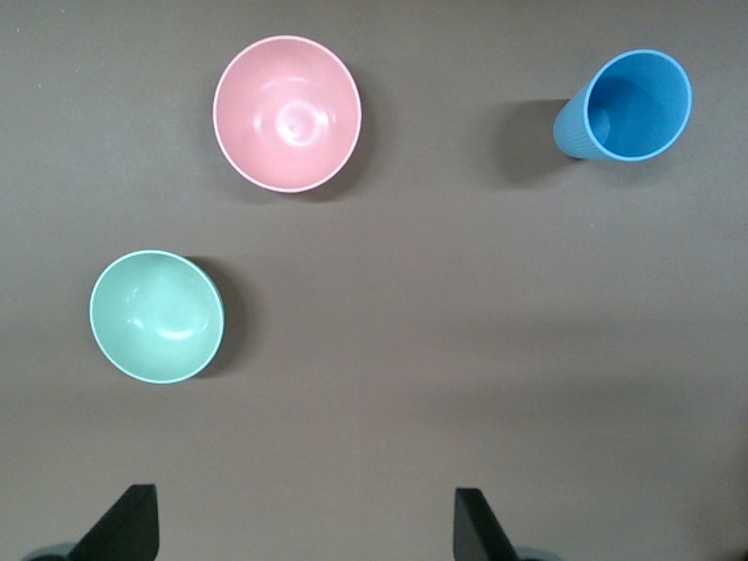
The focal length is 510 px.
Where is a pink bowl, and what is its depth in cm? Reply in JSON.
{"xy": [287, 114], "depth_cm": 49.6}
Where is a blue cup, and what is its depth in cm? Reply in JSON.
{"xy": [623, 106], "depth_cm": 46.2}
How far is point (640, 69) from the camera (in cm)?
40.9
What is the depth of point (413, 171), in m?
0.512
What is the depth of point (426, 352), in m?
0.547
